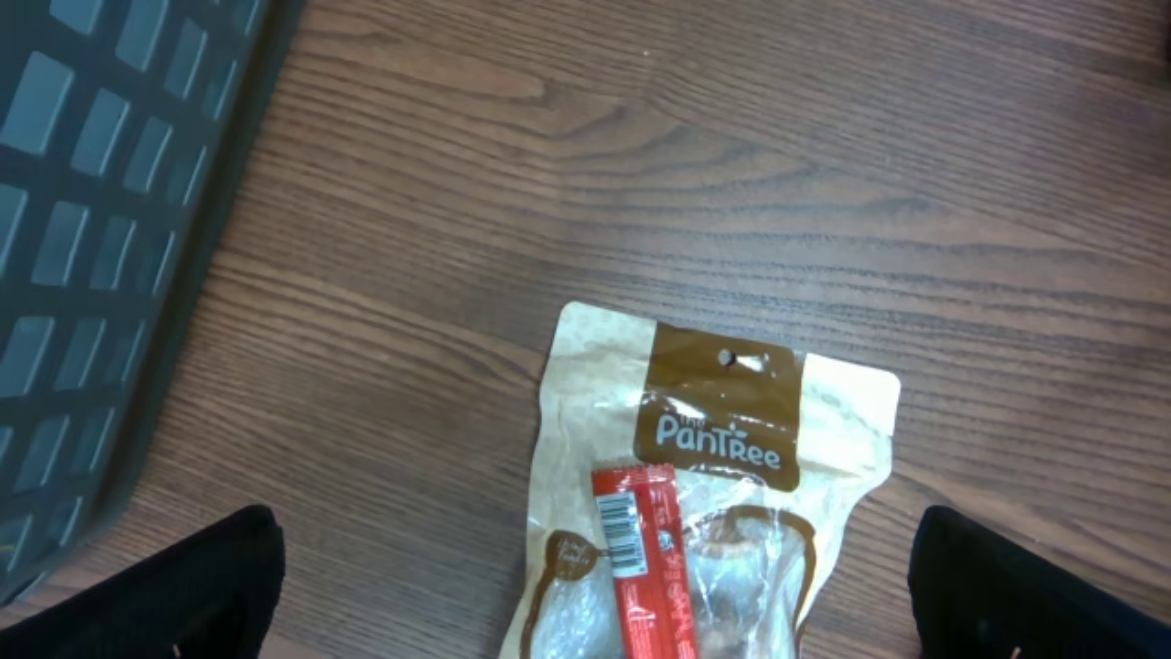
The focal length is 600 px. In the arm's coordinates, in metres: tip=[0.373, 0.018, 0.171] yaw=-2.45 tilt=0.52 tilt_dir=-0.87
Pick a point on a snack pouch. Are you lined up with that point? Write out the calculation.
Snack pouch: pixel (765, 420)
Spot straight below the gripper: (587, 434)
Error right in the picture ~ 0.078 m
Error up in the picture ~ 0.006 m
Picture right, in the arm's axes = (cos(yaw), sin(yaw)) = (cos(-2.45), sin(-2.45)) = (-0.770, -0.638)
Picture up, in the arm's axes = (-sin(yaw), cos(yaw)) = (0.638, -0.770)
Move = error right * picture right + error up * picture up = 0.078 * (-0.770, -0.638) + 0.006 * (0.638, -0.770) = (-0.056, -0.054) m
Goal = tip + move = (0.373, 0.018) + (-0.056, -0.054) = (0.317, -0.036) m
Distance to move = sqrt((-0.056)**2 + (-0.054)**2) = 0.078 m
Lined up (within 0.02 m)? 0.078 >= 0.02, so no
